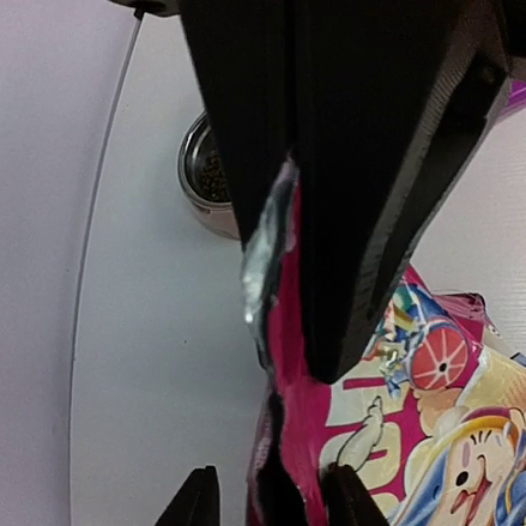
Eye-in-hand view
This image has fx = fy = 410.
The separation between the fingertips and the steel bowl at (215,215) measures thirty-three centimetres.
